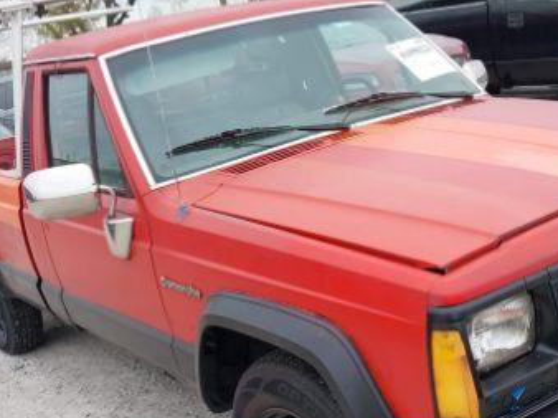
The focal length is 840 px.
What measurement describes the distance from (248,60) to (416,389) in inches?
75.5

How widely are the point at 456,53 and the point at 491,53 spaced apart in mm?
1458

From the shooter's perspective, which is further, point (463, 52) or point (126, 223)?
point (463, 52)

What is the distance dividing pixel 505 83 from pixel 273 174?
7.97 metres

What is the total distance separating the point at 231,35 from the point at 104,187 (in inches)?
34.9

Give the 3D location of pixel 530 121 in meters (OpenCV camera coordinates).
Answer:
(1.00, -0.34, 3.39)

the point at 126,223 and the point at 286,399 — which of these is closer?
the point at 286,399

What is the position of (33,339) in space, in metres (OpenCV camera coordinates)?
(-1.68, 0.89, 5.68)

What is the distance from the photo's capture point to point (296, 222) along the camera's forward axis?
2722 millimetres

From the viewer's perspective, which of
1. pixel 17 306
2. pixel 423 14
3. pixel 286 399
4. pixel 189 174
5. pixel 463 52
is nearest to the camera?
pixel 286 399

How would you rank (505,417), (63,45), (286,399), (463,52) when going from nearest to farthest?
(505,417)
(286,399)
(63,45)
(463,52)

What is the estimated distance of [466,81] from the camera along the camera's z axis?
413 cm

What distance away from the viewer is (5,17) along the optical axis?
15.6 feet

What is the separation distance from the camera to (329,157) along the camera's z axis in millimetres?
3243

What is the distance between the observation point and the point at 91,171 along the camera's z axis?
3634mm

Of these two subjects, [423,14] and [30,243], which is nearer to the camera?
[30,243]

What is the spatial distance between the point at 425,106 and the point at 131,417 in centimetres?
226

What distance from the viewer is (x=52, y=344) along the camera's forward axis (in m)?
5.83

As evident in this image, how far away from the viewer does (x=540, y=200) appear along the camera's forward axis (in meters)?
2.52

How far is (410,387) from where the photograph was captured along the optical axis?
230 centimetres

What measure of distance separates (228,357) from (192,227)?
54 cm

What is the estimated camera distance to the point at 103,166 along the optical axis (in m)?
3.67

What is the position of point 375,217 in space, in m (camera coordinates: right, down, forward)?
(0.30, 0.03, 2.60)
